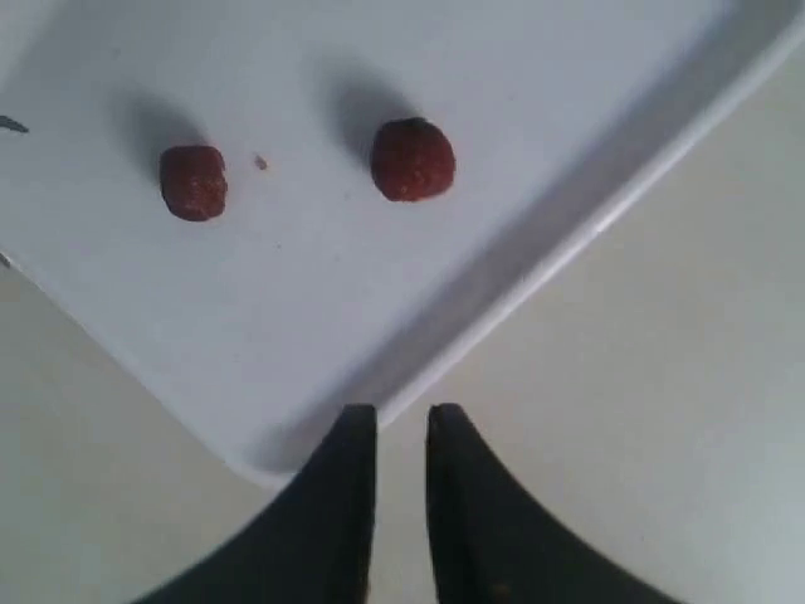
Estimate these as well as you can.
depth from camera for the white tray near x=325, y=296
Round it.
23 cm
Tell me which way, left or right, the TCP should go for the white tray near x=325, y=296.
Left
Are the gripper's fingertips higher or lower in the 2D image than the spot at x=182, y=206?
Lower
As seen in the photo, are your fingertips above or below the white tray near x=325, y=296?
Below
